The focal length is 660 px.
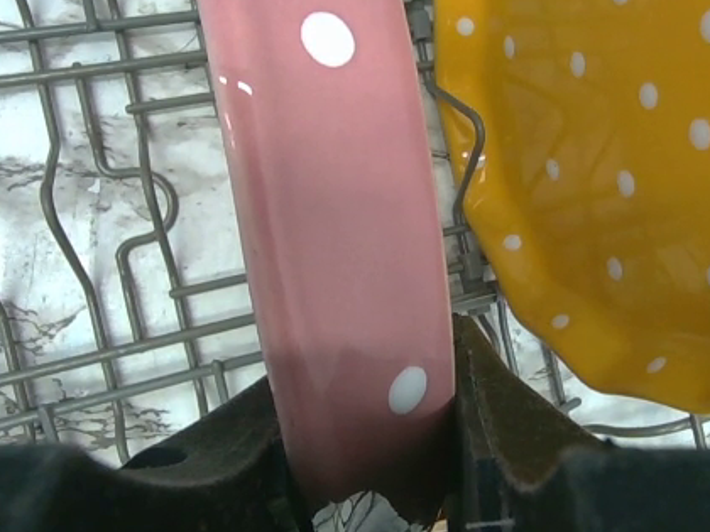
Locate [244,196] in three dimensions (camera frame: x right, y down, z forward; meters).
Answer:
(-0.013, -0.008, 0.082)

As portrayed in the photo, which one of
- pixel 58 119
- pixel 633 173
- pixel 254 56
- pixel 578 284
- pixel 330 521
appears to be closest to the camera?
pixel 254 56

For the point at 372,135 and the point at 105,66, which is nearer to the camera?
the point at 372,135

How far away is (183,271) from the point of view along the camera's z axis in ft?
0.853

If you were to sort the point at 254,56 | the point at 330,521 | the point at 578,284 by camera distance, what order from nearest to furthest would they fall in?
the point at 254,56 < the point at 330,521 < the point at 578,284

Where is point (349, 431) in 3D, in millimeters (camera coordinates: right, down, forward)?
(-1, 24, 96)

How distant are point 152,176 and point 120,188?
0.48 inches

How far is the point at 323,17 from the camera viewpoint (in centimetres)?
8.1

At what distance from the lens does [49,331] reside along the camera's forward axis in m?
0.252

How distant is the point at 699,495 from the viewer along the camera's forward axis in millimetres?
31

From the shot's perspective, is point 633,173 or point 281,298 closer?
point 281,298

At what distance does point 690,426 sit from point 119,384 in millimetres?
251

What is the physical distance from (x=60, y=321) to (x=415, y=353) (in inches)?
7.60

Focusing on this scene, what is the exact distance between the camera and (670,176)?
173mm

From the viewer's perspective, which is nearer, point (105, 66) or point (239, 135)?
point (239, 135)

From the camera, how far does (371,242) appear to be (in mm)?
90

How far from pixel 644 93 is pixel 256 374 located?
17.3 centimetres

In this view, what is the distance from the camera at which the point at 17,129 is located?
24.9 centimetres

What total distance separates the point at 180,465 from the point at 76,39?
0.222 metres

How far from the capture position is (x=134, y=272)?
257 mm

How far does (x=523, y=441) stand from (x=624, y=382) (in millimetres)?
132

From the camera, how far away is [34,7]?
249mm

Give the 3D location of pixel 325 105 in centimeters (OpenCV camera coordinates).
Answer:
(-0.4, -2.0, 8.2)
